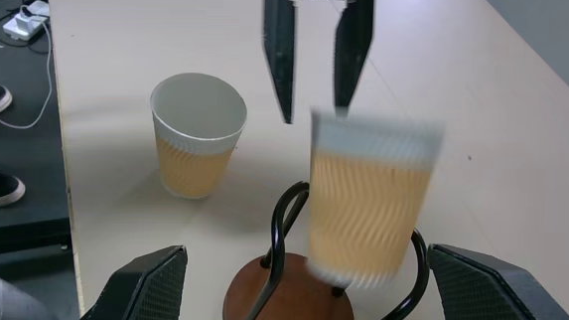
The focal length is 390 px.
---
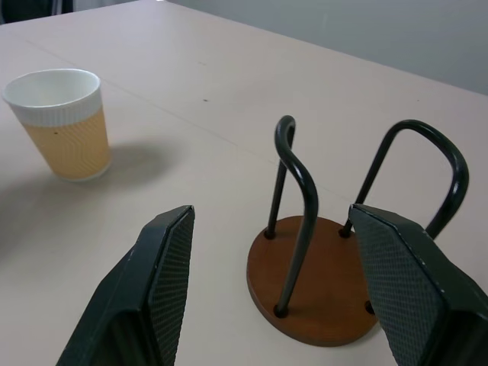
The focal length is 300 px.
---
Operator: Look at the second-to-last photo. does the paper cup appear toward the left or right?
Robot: left
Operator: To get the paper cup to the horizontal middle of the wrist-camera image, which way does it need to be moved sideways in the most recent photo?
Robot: right
